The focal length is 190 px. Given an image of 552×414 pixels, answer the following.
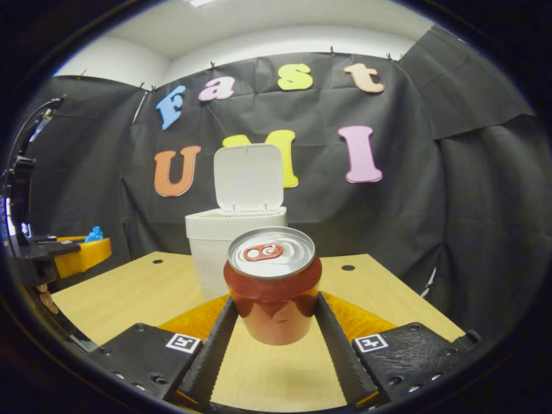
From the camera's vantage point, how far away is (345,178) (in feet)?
2.433

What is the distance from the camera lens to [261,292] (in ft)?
0.308

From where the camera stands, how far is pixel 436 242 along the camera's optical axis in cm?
64.8

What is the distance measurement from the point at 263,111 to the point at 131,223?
1068 mm

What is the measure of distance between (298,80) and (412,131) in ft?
2.132

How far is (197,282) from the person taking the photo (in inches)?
22.13

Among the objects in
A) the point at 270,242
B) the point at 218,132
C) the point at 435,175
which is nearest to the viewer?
the point at 270,242

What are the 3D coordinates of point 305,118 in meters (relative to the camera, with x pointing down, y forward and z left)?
(-0.472, 0.788, -0.135)

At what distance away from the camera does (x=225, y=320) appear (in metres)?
0.095

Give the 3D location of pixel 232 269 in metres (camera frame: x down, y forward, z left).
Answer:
(0.041, 0.104, 0.026)

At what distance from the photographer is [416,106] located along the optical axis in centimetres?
61.3

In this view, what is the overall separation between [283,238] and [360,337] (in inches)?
3.28

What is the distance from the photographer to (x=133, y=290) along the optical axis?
432mm

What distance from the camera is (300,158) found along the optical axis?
79.4cm

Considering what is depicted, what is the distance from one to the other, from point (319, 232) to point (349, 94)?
78.5cm

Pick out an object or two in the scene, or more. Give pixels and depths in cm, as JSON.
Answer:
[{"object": "can", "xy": [273, 283], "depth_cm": 9.4}]

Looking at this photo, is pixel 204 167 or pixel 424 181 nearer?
pixel 424 181

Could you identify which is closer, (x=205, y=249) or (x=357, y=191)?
(x=205, y=249)
